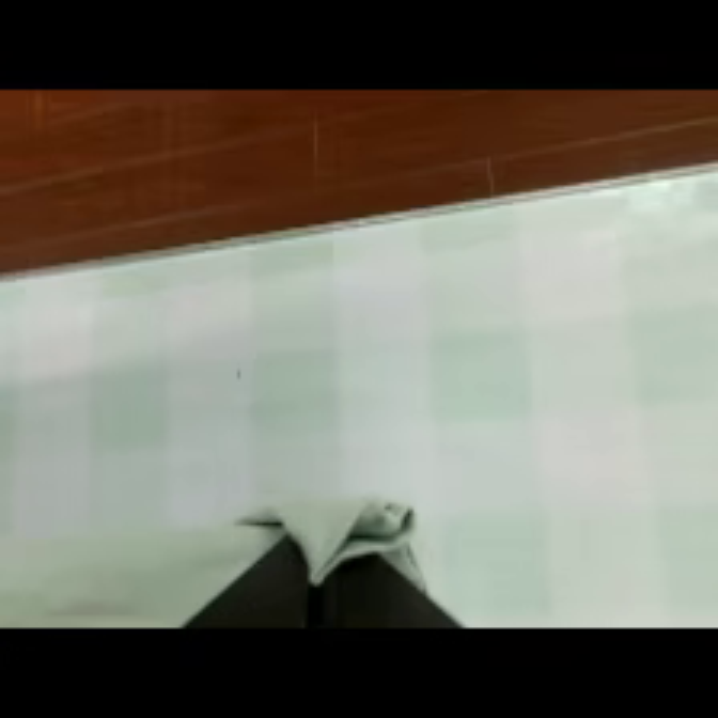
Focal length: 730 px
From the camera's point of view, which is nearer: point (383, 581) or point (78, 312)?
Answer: Point (383, 581) is closer to the camera.
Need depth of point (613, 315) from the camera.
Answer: Its depth is about 11.8 in.
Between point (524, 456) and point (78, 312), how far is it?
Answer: It comes to 8.7 in.
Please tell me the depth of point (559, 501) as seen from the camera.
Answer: 11.3 in from the camera.
